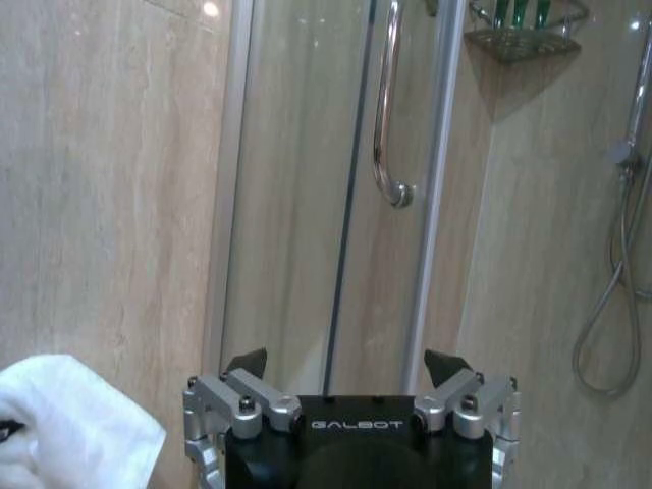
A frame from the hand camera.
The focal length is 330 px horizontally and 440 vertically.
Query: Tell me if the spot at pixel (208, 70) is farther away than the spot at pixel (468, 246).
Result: no
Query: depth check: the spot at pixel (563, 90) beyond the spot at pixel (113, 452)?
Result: yes
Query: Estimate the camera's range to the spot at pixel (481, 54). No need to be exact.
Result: 99 centimetres or so.
